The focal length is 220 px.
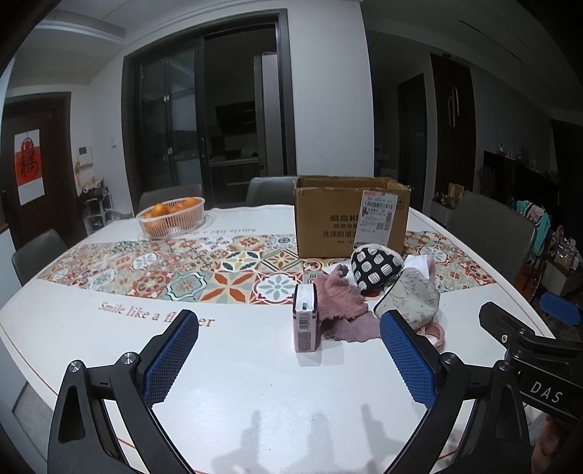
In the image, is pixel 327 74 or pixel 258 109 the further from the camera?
pixel 258 109

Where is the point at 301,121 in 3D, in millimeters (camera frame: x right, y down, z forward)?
(90, -903, 1425)

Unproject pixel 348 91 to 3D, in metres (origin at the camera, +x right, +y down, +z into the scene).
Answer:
(0.431, -1.130, 1.293)

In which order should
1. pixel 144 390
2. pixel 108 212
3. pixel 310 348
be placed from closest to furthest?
pixel 144 390, pixel 310 348, pixel 108 212

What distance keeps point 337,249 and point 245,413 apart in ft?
1.156

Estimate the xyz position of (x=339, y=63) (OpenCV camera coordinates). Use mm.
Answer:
(368, -1347, 1192)

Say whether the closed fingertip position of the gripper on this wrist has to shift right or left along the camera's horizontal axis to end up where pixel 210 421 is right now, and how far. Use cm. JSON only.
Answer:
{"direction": "left", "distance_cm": 8.1}

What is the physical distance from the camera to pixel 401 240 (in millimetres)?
434

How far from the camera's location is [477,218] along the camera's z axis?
503mm

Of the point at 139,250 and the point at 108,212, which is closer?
the point at 139,250

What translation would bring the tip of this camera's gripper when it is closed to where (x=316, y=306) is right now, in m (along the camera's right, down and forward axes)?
(0.030, 0.028, 0.106)

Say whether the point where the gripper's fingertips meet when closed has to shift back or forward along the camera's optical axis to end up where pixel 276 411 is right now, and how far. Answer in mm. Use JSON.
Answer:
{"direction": "forward", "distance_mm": 56}

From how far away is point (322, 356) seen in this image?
0.827ft

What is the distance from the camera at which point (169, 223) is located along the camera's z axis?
62.3cm

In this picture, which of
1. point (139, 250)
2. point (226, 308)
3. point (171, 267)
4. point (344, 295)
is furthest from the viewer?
point (139, 250)

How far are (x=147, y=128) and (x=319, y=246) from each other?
204.7cm

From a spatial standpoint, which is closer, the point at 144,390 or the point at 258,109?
the point at 144,390

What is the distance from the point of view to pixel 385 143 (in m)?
3.352

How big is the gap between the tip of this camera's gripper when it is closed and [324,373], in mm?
153

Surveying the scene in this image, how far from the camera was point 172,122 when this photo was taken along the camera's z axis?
152.8 cm

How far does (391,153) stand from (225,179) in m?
2.863

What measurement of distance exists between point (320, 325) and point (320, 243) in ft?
0.670

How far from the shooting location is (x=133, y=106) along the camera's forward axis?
139.7 cm

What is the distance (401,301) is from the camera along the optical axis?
0.292 metres

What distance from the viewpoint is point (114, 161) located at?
5.078ft

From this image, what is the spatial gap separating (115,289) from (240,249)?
32.0 cm

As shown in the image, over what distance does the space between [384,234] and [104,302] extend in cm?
60.4
